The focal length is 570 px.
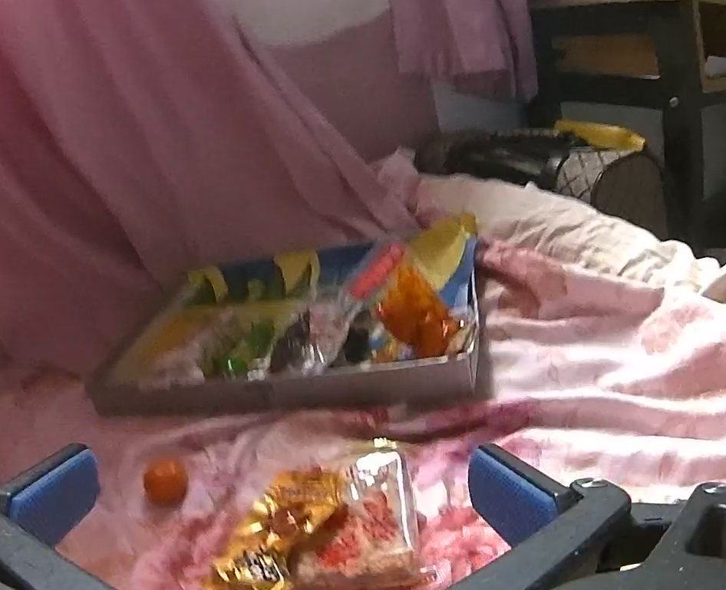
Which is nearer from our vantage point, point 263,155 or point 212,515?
point 212,515

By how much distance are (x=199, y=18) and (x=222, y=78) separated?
0.082m

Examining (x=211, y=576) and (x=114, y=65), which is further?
(x=114, y=65)

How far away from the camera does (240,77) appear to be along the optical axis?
612 millimetres

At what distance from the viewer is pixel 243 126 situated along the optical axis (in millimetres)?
674

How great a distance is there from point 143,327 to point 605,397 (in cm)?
47.2

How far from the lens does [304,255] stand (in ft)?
2.193

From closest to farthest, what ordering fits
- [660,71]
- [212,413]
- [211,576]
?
[211,576] → [212,413] → [660,71]

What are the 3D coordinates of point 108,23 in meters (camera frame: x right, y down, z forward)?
(-0.296, -0.334, 0.588)

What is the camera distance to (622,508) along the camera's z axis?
0.082m

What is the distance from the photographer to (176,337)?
609mm

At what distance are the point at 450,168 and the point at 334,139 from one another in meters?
0.208

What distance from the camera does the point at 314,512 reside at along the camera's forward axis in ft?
1.080

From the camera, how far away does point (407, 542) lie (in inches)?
12.02

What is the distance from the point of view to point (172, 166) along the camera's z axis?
0.675 m

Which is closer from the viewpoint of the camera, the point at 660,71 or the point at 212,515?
the point at 212,515

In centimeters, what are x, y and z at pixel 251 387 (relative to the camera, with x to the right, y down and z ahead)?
(-8.8, 7.4, 44.6)

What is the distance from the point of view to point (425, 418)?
41.4 centimetres

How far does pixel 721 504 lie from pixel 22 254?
0.691m

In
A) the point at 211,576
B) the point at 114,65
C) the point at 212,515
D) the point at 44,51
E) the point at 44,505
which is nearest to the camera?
the point at 44,505

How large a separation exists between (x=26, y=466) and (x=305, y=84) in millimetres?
630

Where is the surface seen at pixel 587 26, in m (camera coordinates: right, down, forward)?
(0.374, -0.429, 0.805)

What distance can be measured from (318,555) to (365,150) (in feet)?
2.232
